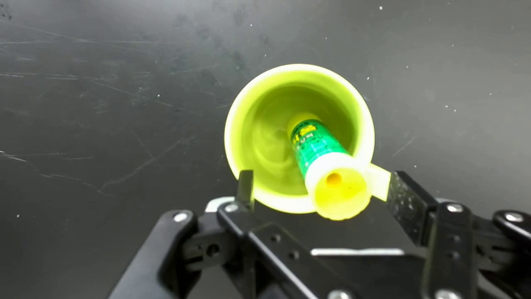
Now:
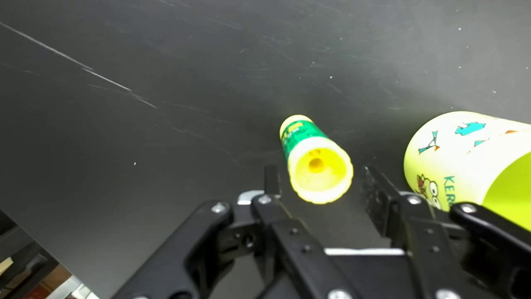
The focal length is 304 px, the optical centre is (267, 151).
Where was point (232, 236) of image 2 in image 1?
on the gripper
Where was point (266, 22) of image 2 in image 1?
[93, 67]
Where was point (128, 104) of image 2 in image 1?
[3, 164]
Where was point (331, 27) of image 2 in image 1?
[145, 56]
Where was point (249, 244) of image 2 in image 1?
on the gripper
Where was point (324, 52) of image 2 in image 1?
[146, 77]
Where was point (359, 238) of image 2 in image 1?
hidden
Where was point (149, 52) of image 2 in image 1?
[11, 117]
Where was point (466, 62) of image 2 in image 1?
[269, 50]
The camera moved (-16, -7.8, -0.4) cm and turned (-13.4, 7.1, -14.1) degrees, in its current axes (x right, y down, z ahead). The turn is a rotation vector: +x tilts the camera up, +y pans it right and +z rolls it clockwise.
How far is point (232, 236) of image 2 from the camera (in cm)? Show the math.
Match in image 1: it moves with the camera, so can't triangulate
Depth by eye ≈ 11.4 cm
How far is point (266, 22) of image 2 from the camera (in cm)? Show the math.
Match in image 1: (93, 67)
Lens distortion: small
Without the rotation = (93, 67) rotated by (13.4, -7.1, 14.1) degrees = (55, -84)
Shift in x = 55 - 266 = -211 px
Pixels from centre = 55 - 267 = -212 px
Depth = (focal length * move right - pixels from centre * move ahead) / shift = (304 * (-16) - (-212) * (-0.4)) / (-211) = (-4864 - 84.8) / (-211) = -4948.8 / (-211) = 23.5 cm
